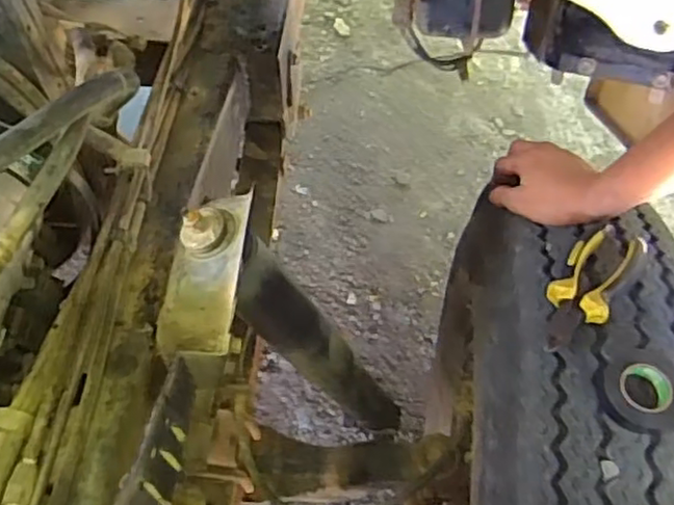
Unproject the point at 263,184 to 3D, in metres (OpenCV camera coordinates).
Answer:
(-0.120, -0.111, 1.110)

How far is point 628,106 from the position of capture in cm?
95.9

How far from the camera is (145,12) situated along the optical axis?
1.025 metres

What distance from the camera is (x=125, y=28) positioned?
1010 millimetres

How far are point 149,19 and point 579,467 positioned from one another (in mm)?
845

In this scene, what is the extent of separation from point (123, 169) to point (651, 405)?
548mm

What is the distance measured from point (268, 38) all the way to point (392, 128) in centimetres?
71.8

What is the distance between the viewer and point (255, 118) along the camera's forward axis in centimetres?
113.2

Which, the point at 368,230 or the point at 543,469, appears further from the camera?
the point at 368,230

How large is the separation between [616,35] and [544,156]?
0.176 metres

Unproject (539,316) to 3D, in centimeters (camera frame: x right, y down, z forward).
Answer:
(17.8, 5.6, 62.0)

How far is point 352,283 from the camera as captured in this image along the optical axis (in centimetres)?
147.0

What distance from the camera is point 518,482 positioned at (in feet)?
1.869

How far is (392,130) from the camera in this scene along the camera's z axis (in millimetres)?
1652

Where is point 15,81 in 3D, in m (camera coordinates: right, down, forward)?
(-0.335, -0.178, 0.697)

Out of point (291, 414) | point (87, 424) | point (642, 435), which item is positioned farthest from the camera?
point (291, 414)

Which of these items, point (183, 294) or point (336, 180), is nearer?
point (183, 294)

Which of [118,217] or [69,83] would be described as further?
[69,83]

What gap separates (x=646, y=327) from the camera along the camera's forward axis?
604 mm

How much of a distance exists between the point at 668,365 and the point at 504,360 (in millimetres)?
132

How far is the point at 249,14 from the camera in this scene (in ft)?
3.272

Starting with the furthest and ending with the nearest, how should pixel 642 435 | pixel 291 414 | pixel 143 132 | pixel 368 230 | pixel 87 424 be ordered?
pixel 368 230 > pixel 291 414 > pixel 143 132 > pixel 87 424 > pixel 642 435

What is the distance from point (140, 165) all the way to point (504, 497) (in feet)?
1.569
